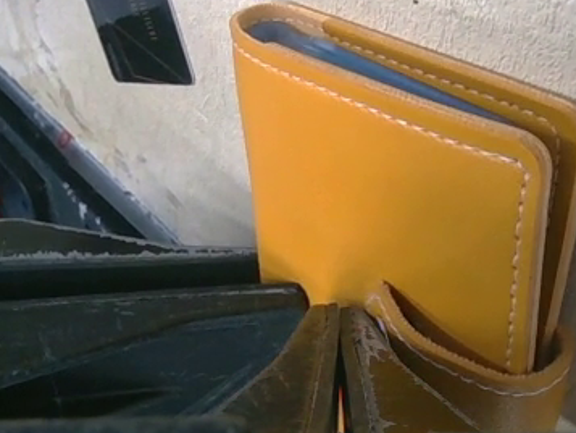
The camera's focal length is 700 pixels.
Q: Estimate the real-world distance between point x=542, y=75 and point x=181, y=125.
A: Approximately 5.0 inches.
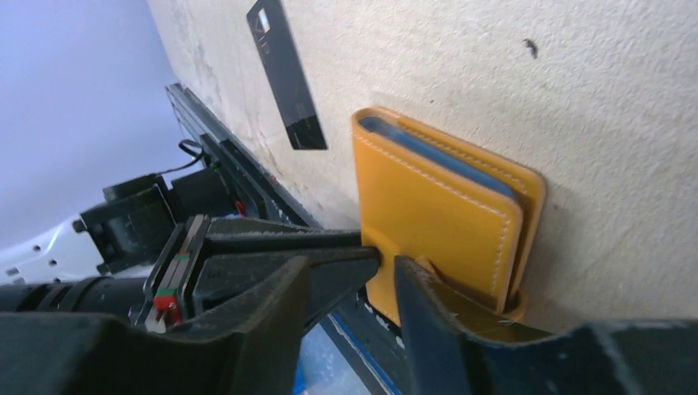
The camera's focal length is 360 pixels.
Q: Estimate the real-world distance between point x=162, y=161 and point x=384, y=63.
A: Approximately 25.3 inches.
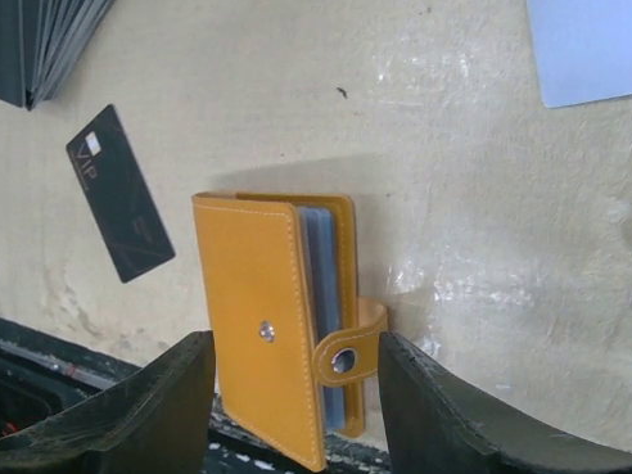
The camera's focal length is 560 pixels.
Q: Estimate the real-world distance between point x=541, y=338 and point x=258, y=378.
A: Approximately 4.3 inches.
